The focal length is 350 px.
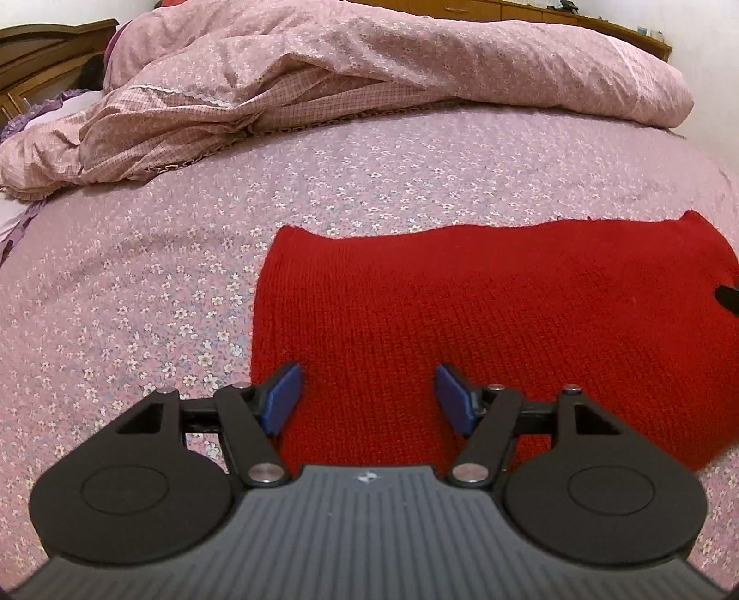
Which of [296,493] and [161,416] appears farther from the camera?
[161,416]

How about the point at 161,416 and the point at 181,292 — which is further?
the point at 181,292

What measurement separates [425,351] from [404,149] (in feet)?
1.045

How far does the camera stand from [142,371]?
19.5cm

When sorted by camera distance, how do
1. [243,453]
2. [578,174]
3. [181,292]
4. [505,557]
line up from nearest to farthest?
[505,557] < [243,453] < [181,292] < [578,174]

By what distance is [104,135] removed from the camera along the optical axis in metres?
0.384

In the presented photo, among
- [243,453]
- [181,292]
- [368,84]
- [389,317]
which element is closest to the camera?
[243,453]

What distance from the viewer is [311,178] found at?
369mm

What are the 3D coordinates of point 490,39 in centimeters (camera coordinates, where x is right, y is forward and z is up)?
(19.8, 42.9, 41.0)

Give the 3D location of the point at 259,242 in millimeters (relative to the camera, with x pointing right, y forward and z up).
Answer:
(-96, 290, 41)

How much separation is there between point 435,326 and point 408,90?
44.7cm

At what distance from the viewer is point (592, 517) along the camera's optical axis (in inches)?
1.60

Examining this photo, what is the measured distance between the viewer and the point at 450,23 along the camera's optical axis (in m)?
0.429

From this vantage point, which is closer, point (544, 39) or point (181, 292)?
point (181, 292)

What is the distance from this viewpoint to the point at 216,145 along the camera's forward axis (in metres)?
0.458

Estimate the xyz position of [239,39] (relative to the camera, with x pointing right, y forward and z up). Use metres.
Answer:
(-0.234, 0.467, 0.452)

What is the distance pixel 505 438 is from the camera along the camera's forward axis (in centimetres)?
7.1

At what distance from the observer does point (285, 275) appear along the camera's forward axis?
201mm

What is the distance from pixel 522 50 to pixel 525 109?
115mm

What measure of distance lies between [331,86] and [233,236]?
0.981 feet

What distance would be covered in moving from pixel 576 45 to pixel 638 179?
0.379m

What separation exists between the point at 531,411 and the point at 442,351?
2.78 inches

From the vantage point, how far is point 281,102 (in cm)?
43.0
